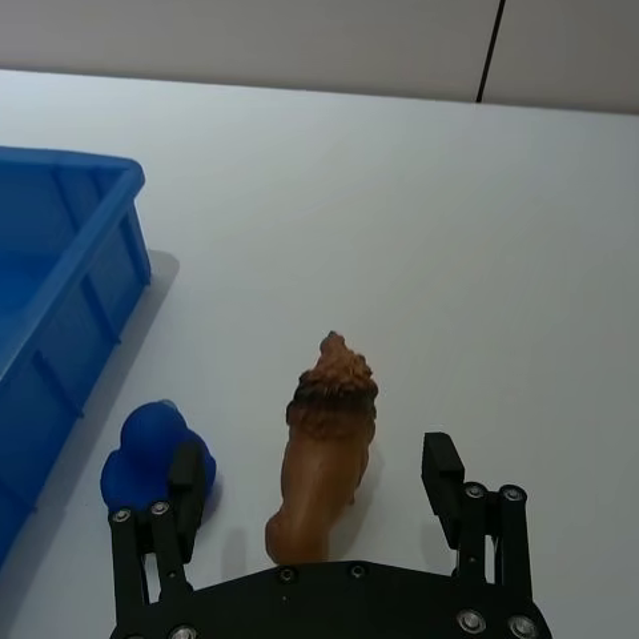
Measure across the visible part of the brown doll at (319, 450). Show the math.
True size ≈ 3.1 cm
Edge pixels: (287, 444), (368, 459)
Size in the image = sqrt((368 - 287)^2 + (459 - 444)^2) = 82 px
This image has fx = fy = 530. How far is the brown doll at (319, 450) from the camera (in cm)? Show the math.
Distance from the camera = focal length * true size / size in the image = 530 * 3.1 / 82 = 20.0 cm
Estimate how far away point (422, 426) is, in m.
0.257
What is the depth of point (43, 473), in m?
0.233
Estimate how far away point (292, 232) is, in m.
0.354
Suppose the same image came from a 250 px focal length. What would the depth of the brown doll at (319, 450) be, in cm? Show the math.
Distance from the camera = focal length * true size / size in the image = 250 * 3.1 / 82 = 9.5 cm
